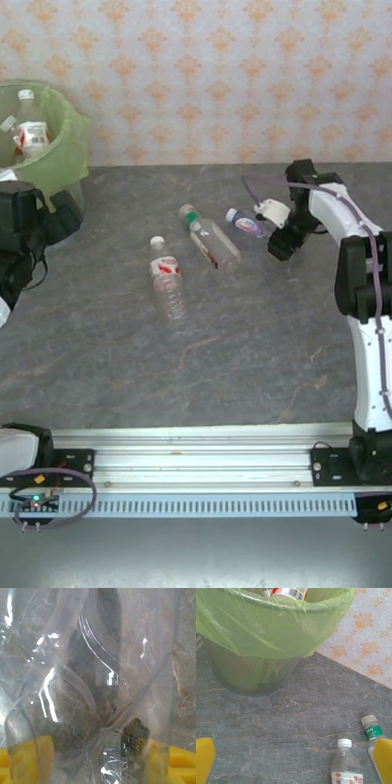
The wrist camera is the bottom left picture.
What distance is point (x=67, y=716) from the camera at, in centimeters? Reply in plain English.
Measured from the camera, point (x=67, y=716) is 8.9 cm away.
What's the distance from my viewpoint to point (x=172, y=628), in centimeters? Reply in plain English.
The camera sees point (x=172, y=628) at a depth of 8.0 cm.
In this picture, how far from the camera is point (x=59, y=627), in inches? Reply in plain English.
The range from the camera to point (x=59, y=627) is 3.1 in.
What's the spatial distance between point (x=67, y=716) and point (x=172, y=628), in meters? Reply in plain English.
The actual distance between point (x=67, y=716) and point (x=172, y=628) is close to 0.072 m.
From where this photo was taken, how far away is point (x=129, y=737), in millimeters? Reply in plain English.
Looking through the camera, point (x=129, y=737) is about 91 mm away.
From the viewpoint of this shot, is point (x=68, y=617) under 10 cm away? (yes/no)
Yes.
